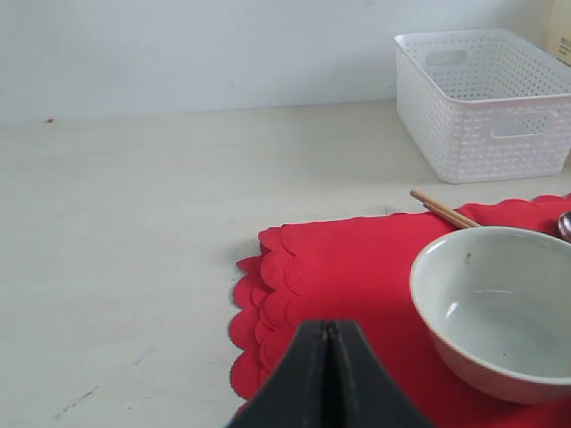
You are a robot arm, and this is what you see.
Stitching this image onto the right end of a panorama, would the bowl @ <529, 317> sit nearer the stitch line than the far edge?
no
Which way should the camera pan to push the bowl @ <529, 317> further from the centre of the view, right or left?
left
